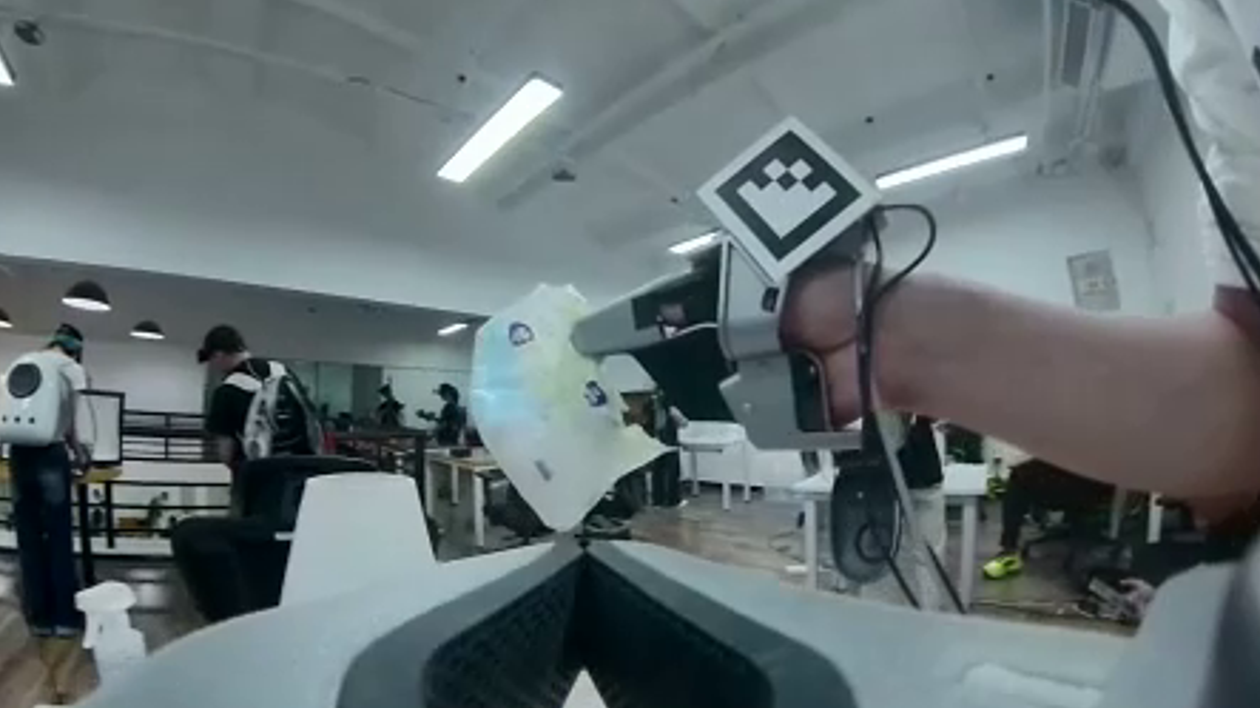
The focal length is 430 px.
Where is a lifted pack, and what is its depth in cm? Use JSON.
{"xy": [547, 413], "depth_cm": 25.0}
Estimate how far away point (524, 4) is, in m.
2.340
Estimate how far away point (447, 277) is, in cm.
406.2
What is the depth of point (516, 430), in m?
0.242
